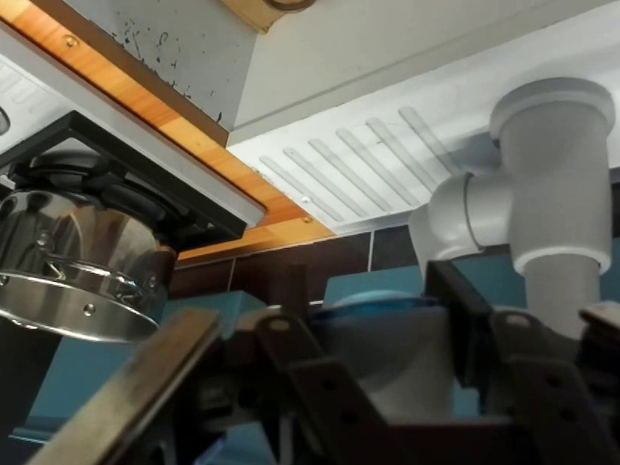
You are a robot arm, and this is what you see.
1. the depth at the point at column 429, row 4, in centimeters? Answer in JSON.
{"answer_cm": 26.5}
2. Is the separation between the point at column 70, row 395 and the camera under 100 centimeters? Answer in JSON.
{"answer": true}
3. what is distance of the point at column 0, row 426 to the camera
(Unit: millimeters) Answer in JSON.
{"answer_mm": 480}
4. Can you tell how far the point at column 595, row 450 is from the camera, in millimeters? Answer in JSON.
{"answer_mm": 82}
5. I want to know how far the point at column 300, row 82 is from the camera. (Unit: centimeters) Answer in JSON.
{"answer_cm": 30.4}
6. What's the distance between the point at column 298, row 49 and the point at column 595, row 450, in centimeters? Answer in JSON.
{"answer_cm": 28.0}
